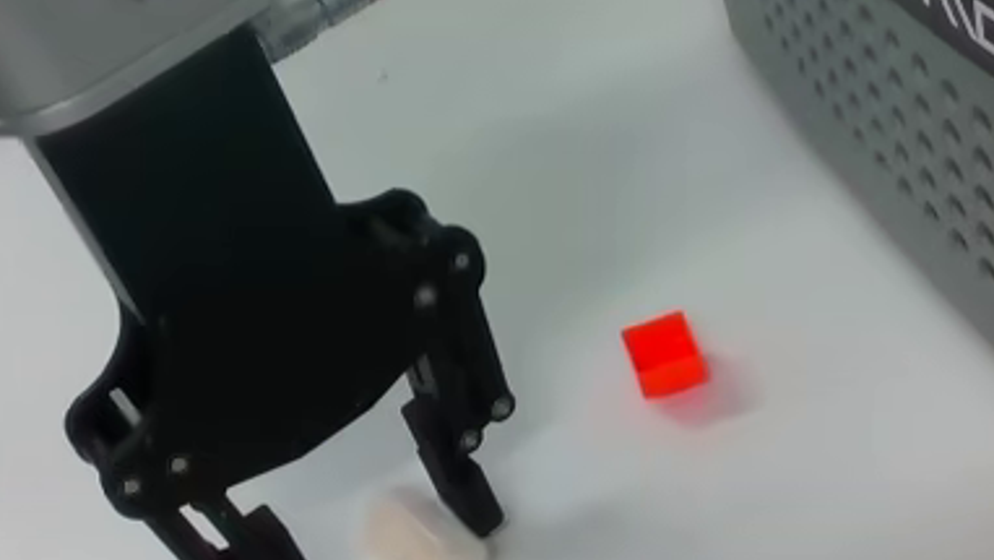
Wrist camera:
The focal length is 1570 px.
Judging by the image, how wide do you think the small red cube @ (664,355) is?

0.6in

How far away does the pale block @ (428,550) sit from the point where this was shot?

14.4in

